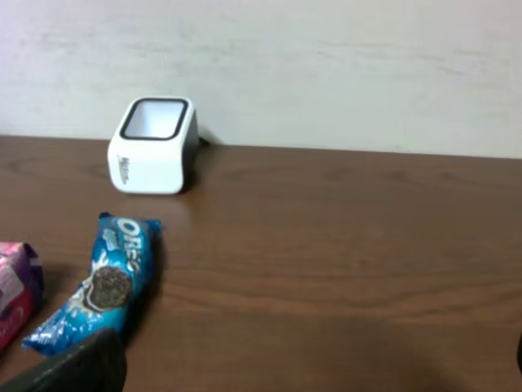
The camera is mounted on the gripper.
[request] Before grasping the blue Oreo pack, does the gripper need to go left?
[reply] yep
[request] How much further along its pointing direction must the tool tip go to reach the level of the blue Oreo pack?
[reply] The blue Oreo pack is 14.5 centimetres ahead.
